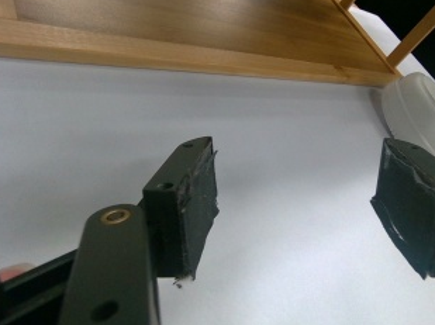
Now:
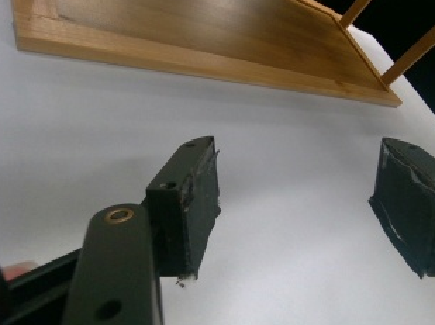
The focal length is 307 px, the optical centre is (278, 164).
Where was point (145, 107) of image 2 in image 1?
[119, 109]
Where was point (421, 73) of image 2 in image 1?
[431, 50]
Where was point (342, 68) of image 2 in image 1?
[343, 52]
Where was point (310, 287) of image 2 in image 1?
[308, 295]
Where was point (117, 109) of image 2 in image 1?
[87, 113]
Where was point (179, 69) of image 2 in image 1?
[158, 65]
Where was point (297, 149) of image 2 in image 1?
[293, 143]
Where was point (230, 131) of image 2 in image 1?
[216, 129]
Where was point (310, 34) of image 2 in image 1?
[307, 18]
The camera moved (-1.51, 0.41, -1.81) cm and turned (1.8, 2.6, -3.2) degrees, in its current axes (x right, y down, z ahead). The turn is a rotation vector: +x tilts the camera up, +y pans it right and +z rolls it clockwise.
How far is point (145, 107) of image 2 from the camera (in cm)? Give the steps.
In image 1: (119, 109)
Lens distortion: small
With the camera's turn undone = (119, 109) rotated by (-1.8, -2.6, 3.2) degrees = (105, 108)
Shift in x = 105 - 145 = -40 px
Pixels from centre = 105 - 278 = -173 px
Depth = (focal length * move right - pixels from centre * move ahead) / shift = (307 * (-1.51) - (-173) * (-1.81)) / (-40) = (-463.57 - 313.13) / (-40) = -776.7 / (-40) = 19.4 cm
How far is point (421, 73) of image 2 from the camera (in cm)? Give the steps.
In image 1: (431, 50)
Lens distortion: small
With the camera's turn undone = (431, 50) rotated by (-1.8, -2.6, 3.2) degrees = (418, 71)
Shift in x = 418 - 421 = -3 px, too small to triangulate
Depth ~ 102.7 cm
